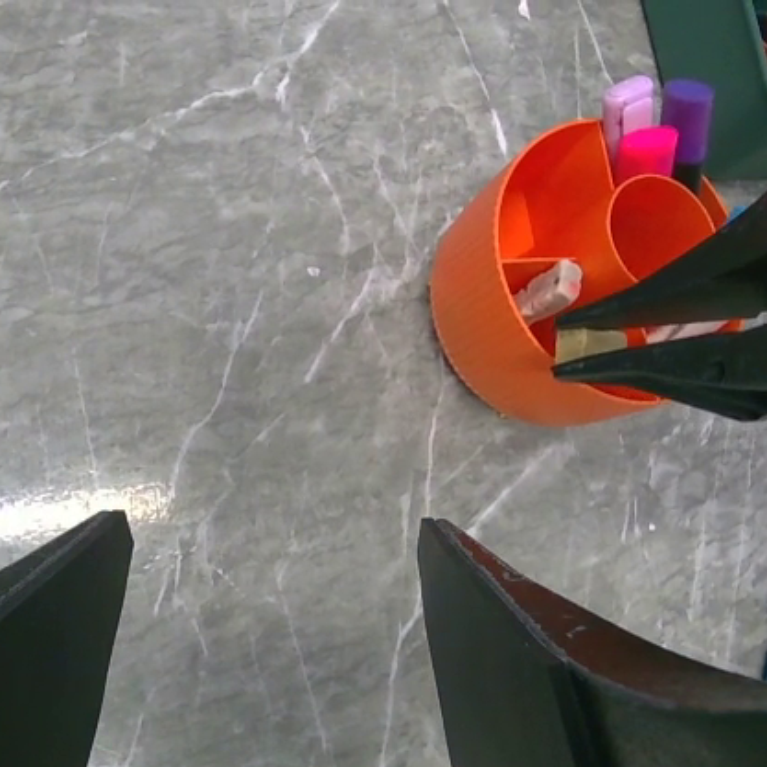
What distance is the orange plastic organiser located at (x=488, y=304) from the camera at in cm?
34.8 cm
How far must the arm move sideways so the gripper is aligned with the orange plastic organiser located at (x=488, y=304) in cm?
Right: 9.4 cm
